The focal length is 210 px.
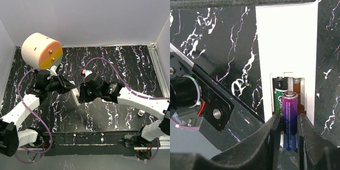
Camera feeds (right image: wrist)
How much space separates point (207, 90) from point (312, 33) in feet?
1.14

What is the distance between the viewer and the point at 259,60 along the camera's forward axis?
14.11 inches

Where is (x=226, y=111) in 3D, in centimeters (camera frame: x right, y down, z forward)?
(-5.3, 5.0, 41.9)

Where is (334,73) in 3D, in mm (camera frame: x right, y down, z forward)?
(111, -17, 280)

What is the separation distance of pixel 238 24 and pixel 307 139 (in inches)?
12.27

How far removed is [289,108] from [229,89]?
0.921 ft

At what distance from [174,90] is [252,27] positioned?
178 millimetres

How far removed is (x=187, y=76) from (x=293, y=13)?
0.36 m

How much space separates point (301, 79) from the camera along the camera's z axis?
131 millimetres

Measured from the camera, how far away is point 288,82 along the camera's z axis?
0.13 m

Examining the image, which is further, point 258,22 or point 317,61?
point 317,61

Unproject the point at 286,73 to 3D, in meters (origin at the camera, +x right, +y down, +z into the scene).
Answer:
(0.020, -0.007, 0.130)

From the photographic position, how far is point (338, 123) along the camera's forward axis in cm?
28.7

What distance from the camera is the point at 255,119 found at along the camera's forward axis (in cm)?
38.6

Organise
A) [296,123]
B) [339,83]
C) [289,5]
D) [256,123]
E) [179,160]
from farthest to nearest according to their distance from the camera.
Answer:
1. [256,123]
2. [339,83]
3. [296,123]
4. [289,5]
5. [179,160]

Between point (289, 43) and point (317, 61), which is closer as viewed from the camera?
point (289, 43)

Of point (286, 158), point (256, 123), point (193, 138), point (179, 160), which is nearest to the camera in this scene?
point (179, 160)

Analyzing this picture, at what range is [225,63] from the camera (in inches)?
15.97

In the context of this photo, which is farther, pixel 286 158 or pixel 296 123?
pixel 286 158

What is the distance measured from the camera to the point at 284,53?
0.13 m

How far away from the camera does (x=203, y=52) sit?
43.7 cm

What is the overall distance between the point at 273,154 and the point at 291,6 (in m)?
0.09

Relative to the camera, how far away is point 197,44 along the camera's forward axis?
1.455 ft
